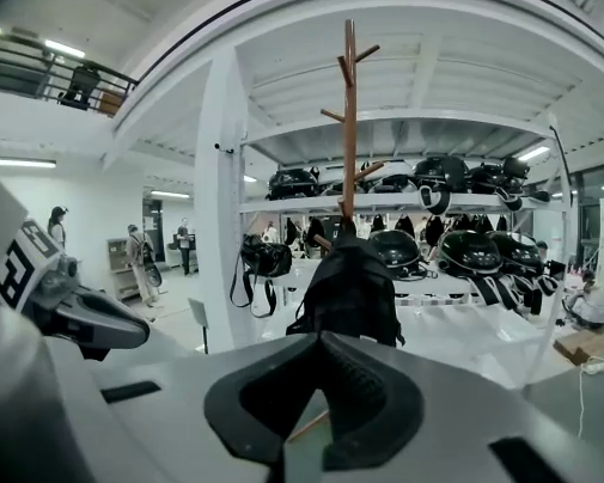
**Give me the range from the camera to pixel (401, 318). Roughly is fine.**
It's about 115 cm away.

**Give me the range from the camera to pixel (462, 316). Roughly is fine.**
It's about 98 cm away.

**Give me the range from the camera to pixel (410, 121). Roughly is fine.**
It's about 73 cm away.

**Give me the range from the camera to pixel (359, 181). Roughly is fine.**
It's about 96 cm away.

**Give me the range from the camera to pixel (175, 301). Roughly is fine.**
It's about 320 cm away.

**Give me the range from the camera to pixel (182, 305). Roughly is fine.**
It's about 303 cm away.

